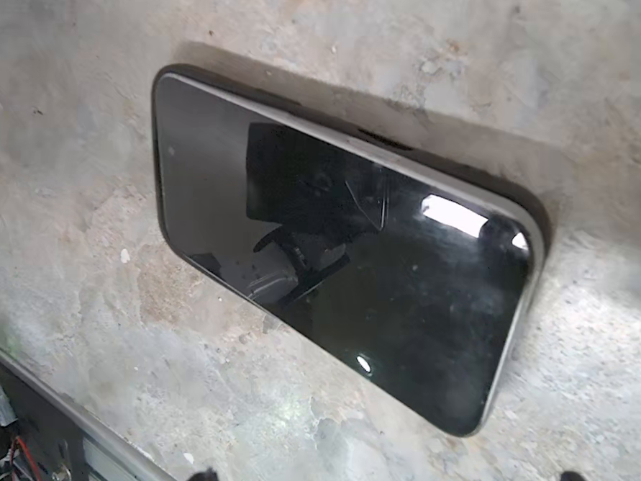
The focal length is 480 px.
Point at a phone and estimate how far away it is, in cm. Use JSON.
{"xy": [364, 237], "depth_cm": 14.9}
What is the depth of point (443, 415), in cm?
15.3
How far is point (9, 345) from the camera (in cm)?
36.6
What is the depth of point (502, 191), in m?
0.134
